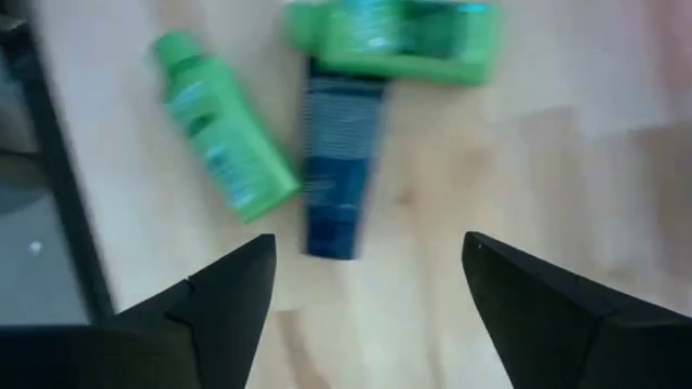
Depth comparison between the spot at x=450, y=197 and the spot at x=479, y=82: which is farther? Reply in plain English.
The spot at x=450, y=197 sits farther back.
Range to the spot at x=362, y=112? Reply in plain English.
Depth: 17.6 centimeters.
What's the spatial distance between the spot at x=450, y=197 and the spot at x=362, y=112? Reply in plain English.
Looks like 6.4 centimeters.
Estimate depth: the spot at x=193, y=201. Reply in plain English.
It's roughly 19.8 centimeters from the lens.
